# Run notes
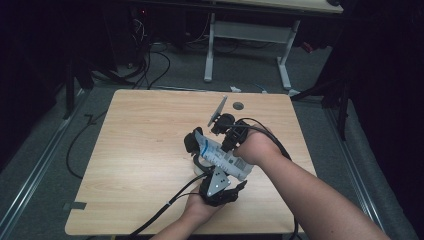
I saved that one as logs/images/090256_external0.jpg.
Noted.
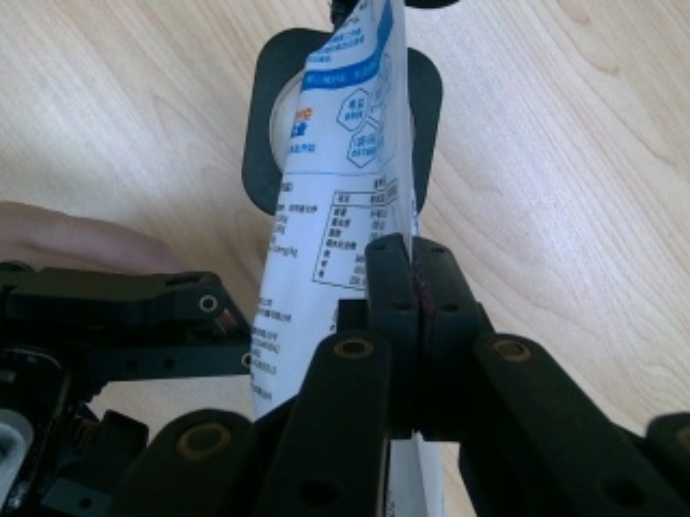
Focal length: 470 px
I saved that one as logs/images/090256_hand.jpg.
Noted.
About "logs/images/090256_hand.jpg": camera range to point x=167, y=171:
26.3 cm
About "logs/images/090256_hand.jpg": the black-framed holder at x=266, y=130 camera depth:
18.2 cm
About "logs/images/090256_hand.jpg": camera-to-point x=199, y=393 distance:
27.7 cm
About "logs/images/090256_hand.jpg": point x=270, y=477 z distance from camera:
5.0 cm
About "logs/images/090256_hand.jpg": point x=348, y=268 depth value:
13.9 cm
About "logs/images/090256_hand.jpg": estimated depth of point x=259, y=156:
18.3 cm
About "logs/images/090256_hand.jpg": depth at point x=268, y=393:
14.2 cm
